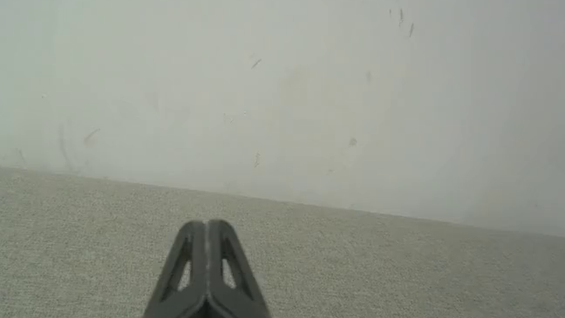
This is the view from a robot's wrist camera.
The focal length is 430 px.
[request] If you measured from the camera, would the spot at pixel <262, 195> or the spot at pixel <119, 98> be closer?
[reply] The spot at pixel <119, 98>.
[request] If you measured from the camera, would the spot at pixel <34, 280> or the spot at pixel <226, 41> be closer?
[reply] The spot at pixel <34, 280>.
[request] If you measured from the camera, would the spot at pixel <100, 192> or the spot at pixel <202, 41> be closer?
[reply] The spot at pixel <100, 192>.
